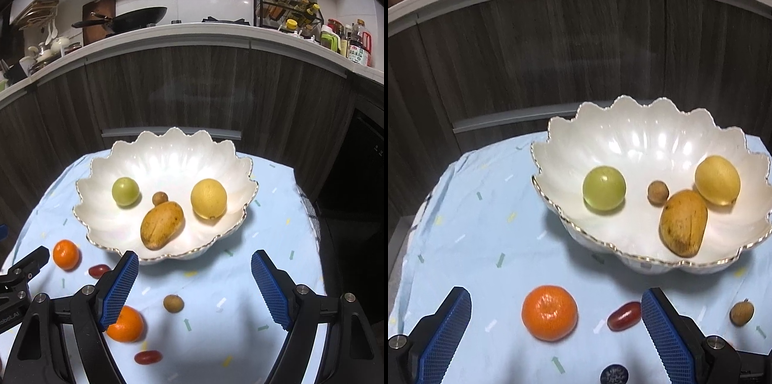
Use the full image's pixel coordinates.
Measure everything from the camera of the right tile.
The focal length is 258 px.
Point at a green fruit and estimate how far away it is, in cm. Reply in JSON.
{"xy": [603, 188], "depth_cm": 26.0}
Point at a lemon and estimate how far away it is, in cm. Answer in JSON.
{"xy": [718, 180], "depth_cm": 24.2}
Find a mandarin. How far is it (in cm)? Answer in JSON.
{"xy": [549, 313], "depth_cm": 18.7}
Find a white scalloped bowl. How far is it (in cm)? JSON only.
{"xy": [642, 134], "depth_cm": 34.8}
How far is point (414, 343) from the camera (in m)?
0.068
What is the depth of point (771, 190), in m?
0.202
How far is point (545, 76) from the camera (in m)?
0.559
